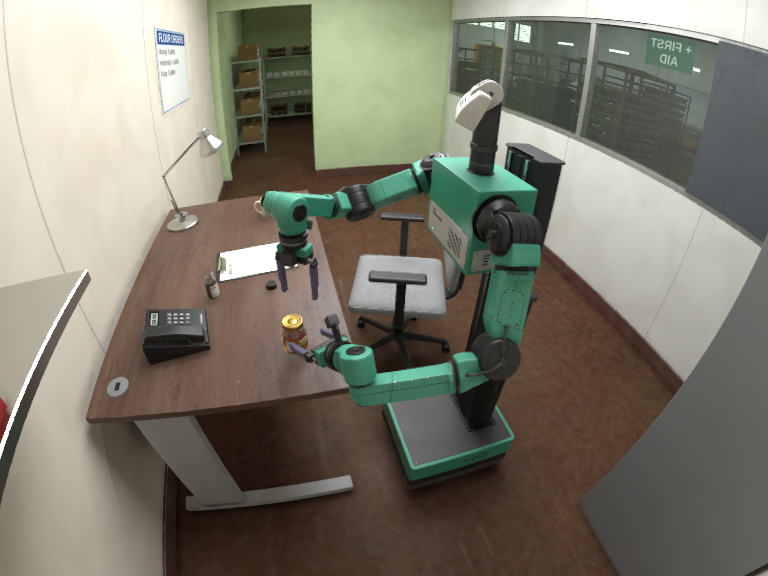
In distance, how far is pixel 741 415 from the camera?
1.997ft

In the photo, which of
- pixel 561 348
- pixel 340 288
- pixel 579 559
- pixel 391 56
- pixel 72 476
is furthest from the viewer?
pixel 391 56

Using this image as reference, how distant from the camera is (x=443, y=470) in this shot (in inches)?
51.37

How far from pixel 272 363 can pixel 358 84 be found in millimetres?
3724

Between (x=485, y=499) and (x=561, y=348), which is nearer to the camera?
(x=485, y=499)

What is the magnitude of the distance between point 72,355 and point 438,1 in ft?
14.911

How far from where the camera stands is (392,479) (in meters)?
1.429

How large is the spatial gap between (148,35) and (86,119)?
93.1cm

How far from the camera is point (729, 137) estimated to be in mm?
1184

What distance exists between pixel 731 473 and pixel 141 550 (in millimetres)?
1785

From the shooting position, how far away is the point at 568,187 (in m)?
2.499

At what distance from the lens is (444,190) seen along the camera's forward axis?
2.925 ft

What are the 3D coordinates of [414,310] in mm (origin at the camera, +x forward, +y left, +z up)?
(1632, -133, -98)

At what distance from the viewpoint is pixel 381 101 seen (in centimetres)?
395.2

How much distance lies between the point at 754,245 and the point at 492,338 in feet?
5.394

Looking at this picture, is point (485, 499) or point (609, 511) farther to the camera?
point (485, 499)

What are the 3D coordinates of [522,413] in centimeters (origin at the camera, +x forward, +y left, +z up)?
(170.4, -68.5, -62.1)

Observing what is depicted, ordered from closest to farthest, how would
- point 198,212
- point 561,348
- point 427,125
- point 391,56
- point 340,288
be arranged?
point 198,212 → point 561,348 → point 340,288 → point 391,56 → point 427,125

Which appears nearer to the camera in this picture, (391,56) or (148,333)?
(148,333)

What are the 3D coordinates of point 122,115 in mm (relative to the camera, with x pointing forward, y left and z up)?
(1217, 1119, 738)

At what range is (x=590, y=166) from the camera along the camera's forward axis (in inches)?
87.89

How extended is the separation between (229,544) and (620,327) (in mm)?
2525

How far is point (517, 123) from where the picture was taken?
2932mm
